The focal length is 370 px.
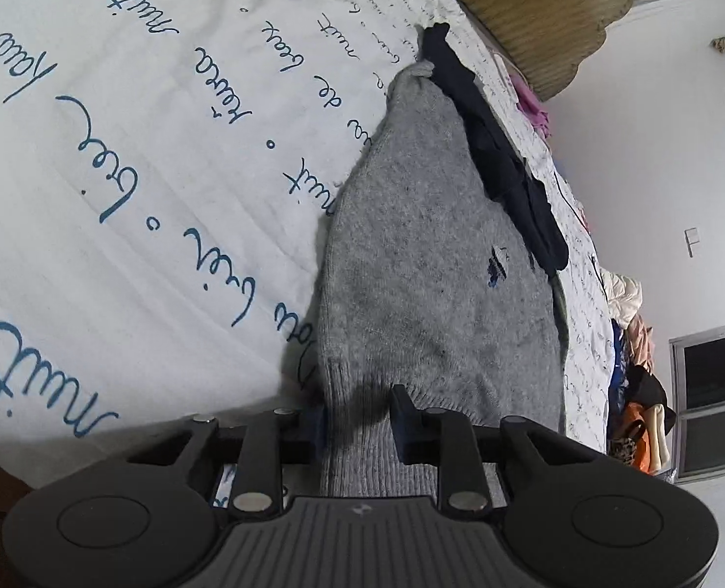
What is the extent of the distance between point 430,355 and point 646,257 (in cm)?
230.7

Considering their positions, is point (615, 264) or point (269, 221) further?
point (615, 264)

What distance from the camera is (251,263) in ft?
0.43

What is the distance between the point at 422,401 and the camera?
17.4 centimetres

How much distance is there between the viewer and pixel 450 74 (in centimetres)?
34.9

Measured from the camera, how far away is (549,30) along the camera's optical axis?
1.14m

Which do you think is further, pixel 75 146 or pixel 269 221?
pixel 269 221

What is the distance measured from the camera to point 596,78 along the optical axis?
1.67m

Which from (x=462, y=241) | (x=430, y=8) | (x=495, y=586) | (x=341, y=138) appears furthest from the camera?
(x=430, y=8)

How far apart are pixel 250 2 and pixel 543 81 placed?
2.09 m

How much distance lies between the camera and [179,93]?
0.384 feet

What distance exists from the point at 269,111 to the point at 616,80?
8.256 feet

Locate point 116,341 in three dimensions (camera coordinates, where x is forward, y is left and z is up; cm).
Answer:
(8.9, 7.2, -1.3)

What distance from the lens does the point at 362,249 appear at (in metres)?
0.18

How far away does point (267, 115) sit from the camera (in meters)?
0.15

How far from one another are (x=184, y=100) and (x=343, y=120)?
9.9 centimetres

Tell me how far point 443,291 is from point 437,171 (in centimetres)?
9.8

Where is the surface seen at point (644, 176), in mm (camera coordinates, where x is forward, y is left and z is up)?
(1649, -1703, 726)

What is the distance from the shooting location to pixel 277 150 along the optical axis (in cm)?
15.2

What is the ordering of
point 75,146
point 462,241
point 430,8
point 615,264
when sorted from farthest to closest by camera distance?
point 615,264 → point 430,8 → point 462,241 → point 75,146

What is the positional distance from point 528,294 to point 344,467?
0.32m

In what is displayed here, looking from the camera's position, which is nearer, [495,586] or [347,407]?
[495,586]

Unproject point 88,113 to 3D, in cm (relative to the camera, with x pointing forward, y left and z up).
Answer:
(8.7, 9.3, 6.3)
